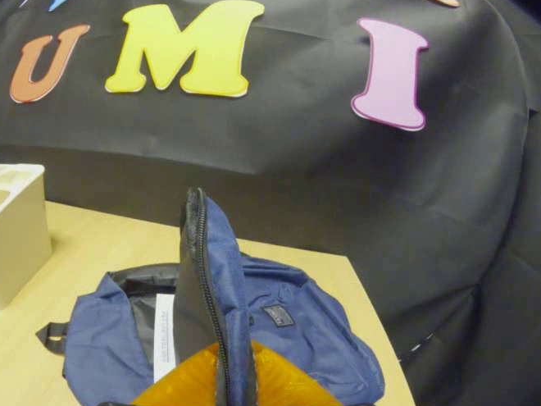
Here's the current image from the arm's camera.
Depth of the surface at 11,191 from the viewer?

The camera is 27.9 cm from the surface at 11,191.

Estimate the distance from the camera to the surface at 67,101.

Close to 52.1 cm.

What distance is the surface at 146,107 from the camera at?

It's roughly 53.5 cm from the lens.

Guess how far the surface at 363,142 is from the lens.

51.9 cm, roughly.

distance the surface at 363,142 and the surface at 146,107

They're about 46.9 cm apart.

depth from camera for the surface at 427,219

Close to 55.6 cm.

Could you estimate how far the surface at 75,191 is from the camera?

The camera is 60.3 cm from the surface at 75,191.

What's the range from the camera to the surface at 90,148?

I'd estimate 55.9 cm.

